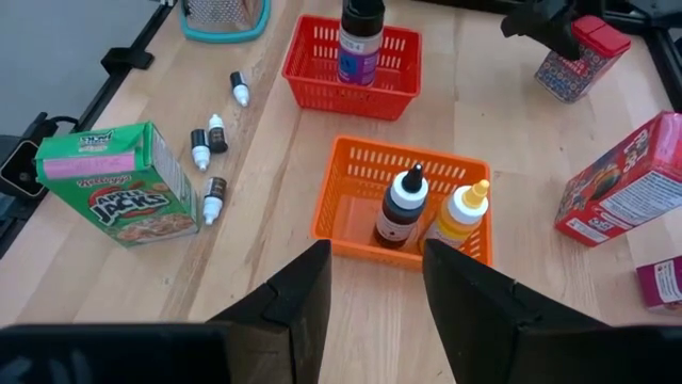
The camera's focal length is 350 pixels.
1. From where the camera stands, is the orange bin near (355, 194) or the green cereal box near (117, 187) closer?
The green cereal box
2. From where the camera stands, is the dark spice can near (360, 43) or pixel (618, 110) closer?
The dark spice can near (360, 43)
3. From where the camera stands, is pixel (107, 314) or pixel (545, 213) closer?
Pixel (107, 314)
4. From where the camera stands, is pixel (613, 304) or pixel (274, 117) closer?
Pixel (613, 304)
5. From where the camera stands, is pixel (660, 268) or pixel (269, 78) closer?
Pixel (660, 268)
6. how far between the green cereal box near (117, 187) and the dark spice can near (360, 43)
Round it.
11 inches
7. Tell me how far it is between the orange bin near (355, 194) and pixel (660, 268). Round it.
12 inches
